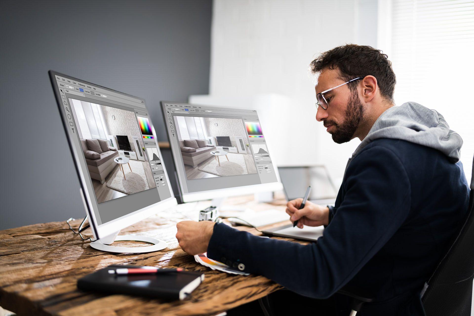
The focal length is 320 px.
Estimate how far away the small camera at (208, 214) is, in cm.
123.4
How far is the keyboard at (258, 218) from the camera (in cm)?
141.1
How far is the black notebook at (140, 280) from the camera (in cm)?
66.3
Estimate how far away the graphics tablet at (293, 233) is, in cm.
119.5
